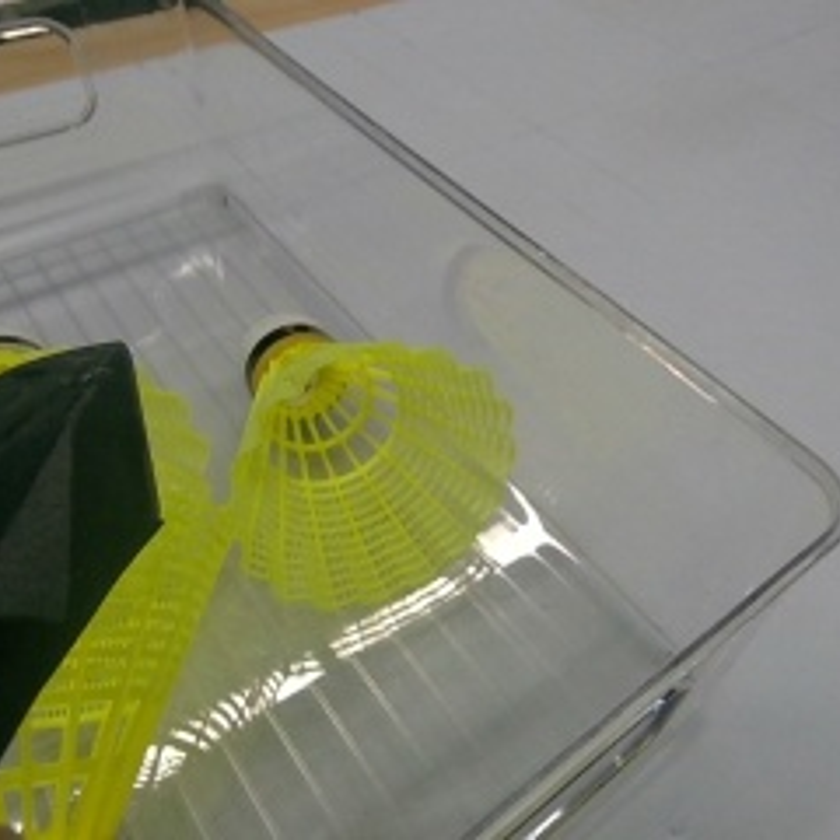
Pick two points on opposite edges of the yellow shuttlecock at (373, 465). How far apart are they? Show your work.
Physical size: about 6.3 cm
Edge pixels: (354, 604), (390, 344)
Size in the image = sqrt((390 - 354)^2 + (604 - 344)^2) = 262 px
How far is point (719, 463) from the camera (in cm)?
13.7
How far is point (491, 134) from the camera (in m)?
0.333
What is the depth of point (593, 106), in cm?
35.8
